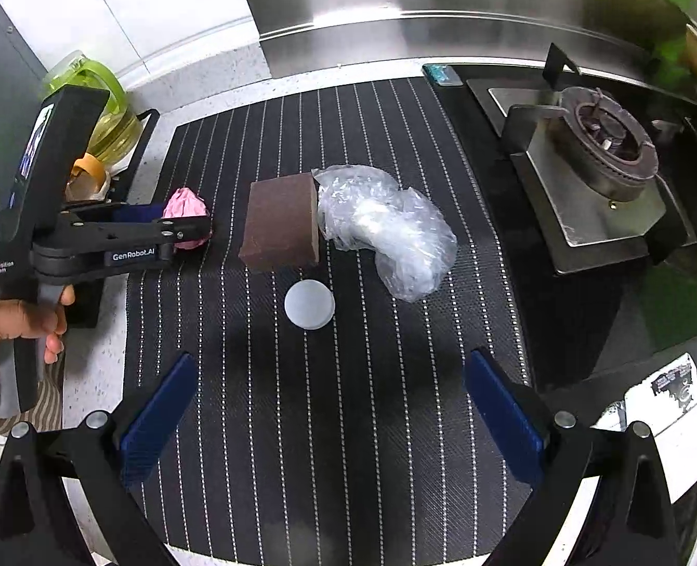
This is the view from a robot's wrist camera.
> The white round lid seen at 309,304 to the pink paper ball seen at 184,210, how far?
around 122 millimetres
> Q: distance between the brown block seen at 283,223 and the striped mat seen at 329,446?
around 148 millimetres
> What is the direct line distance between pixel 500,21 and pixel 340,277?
around 363 millimetres
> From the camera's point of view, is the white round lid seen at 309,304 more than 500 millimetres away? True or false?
false
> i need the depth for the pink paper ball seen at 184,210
around 217 millimetres
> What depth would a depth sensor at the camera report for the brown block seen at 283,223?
around 208 millimetres
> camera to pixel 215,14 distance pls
around 236 millimetres
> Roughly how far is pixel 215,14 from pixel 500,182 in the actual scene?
around 343 millimetres
